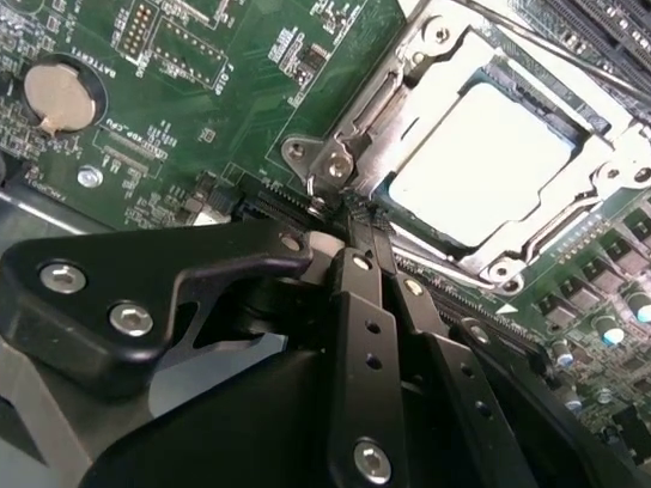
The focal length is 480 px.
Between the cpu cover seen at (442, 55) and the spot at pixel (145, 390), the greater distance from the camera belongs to the cpu cover seen at (442, 55).
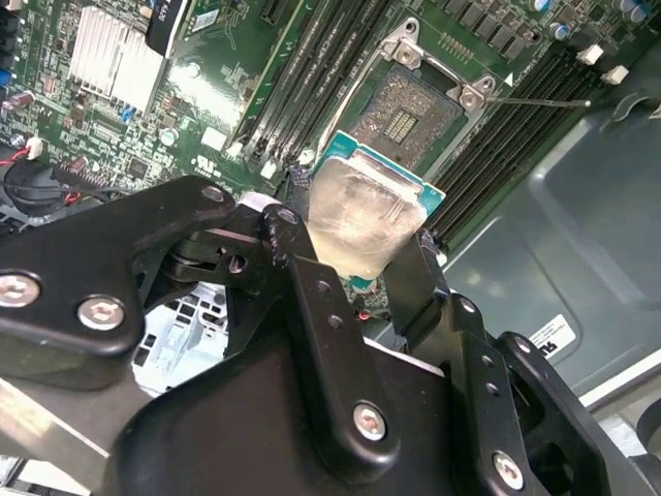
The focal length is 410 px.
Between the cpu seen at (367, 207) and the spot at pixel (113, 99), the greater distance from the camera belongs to the spot at pixel (113, 99).
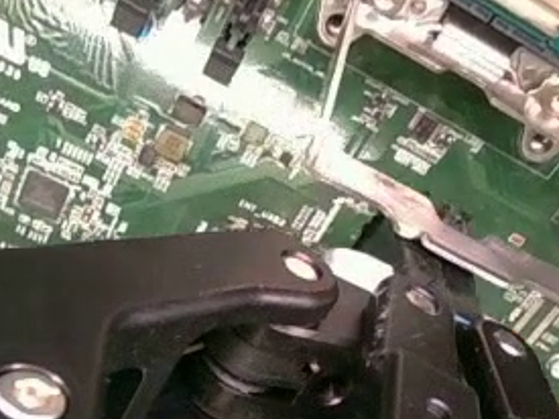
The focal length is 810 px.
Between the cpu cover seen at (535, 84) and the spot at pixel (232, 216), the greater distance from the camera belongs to the spot at pixel (232, 216).
